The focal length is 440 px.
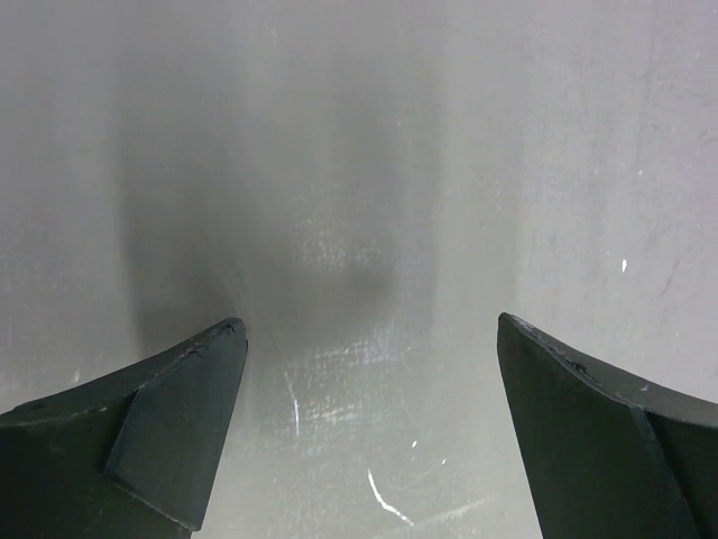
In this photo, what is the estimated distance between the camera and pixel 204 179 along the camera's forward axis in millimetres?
139

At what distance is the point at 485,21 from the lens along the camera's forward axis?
0.178 metres

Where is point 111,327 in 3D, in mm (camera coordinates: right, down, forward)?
(-78, 18, 134)

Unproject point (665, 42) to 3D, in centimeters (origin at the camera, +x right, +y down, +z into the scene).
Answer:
(16.0, -12.1, 23.1)

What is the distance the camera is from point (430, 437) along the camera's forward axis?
197mm

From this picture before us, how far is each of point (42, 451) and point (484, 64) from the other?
7.45 inches

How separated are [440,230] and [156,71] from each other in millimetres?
116

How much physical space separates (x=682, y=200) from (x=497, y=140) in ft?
0.492

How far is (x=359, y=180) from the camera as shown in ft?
0.537

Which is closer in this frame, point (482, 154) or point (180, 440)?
point (180, 440)

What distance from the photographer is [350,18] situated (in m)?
0.153

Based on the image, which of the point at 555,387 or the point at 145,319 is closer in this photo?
the point at 555,387

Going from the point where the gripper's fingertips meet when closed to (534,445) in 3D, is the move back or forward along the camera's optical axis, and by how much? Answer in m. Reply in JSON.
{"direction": "back", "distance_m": 0.035}

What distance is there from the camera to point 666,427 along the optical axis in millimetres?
63

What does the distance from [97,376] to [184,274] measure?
40 millimetres

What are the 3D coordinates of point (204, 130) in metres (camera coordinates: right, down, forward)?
(-0.050, -0.044, 0.137)

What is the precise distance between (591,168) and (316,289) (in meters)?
0.155

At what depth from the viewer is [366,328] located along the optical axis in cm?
17.4

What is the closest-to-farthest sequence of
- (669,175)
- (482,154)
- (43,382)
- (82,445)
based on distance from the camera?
(82,445) → (43,382) → (482,154) → (669,175)

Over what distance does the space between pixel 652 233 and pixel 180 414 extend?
0.861 feet

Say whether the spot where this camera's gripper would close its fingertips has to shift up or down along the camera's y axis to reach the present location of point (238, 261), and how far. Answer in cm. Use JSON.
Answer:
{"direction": "up", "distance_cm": 2.2}

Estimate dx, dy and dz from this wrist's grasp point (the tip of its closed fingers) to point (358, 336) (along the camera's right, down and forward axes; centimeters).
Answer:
(-0.3, 0.7, 2.4)

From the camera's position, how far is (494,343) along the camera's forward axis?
0.207 meters

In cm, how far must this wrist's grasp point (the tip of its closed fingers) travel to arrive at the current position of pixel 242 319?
4.3

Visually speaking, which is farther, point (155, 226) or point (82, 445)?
point (155, 226)

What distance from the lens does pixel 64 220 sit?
12.4 cm

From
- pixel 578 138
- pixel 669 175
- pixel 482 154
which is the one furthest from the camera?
pixel 669 175
